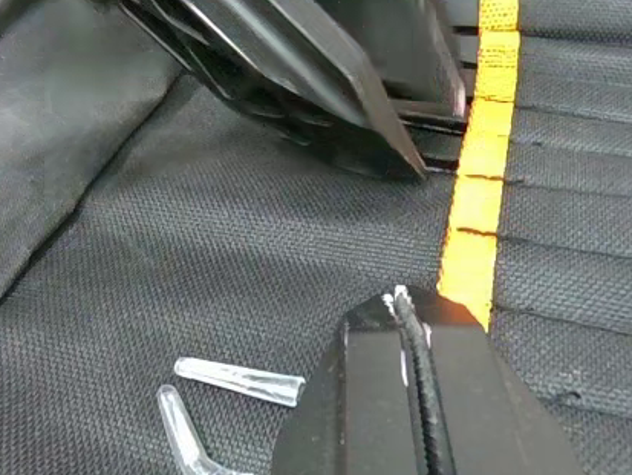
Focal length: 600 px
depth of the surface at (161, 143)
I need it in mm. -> 152 mm.
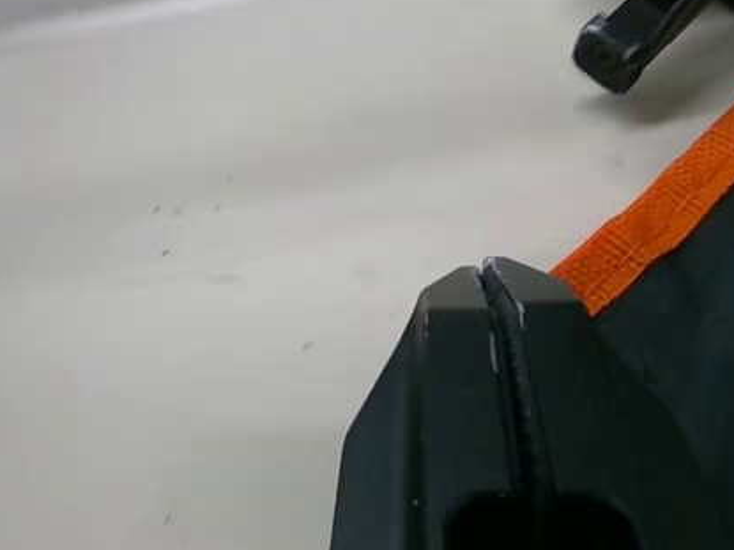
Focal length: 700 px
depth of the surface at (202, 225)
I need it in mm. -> 127 mm.
